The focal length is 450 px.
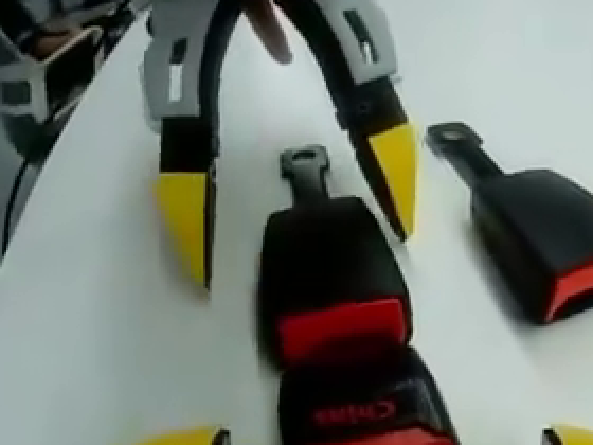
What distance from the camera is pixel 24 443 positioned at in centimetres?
15.1

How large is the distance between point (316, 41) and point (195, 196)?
8.4 cm

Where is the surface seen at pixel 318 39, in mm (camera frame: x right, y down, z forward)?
(8, -80, 185)

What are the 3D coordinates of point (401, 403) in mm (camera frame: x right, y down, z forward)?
(28, 50, 114)

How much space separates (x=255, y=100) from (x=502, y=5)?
0.419 m

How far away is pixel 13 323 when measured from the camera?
0.696 ft

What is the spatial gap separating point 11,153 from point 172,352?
11.37 inches

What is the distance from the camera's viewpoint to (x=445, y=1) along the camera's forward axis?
57.7 centimetres

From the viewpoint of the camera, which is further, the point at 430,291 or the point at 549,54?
the point at 549,54

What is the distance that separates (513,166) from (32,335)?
0.283m

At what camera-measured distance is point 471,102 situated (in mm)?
306

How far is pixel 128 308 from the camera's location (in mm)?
205

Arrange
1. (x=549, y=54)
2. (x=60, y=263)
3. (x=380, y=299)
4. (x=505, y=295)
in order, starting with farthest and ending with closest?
(x=549, y=54), (x=60, y=263), (x=505, y=295), (x=380, y=299)

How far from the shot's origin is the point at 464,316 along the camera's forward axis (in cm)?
16.4

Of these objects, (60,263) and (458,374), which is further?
(60,263)

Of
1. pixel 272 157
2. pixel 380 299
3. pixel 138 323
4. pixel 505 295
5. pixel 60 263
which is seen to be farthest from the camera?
pixel 272 157

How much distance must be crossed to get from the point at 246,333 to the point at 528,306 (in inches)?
4.49

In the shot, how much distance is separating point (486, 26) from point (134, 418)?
20.40 inches

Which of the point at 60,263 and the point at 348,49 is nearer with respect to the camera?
the point at 348,49

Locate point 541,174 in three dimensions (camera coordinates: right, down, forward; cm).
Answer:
(11.3, -2.3, 18.6)

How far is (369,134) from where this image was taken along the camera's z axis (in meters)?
0.186

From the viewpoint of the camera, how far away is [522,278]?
15.8 centimetres

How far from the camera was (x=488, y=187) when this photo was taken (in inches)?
7.40
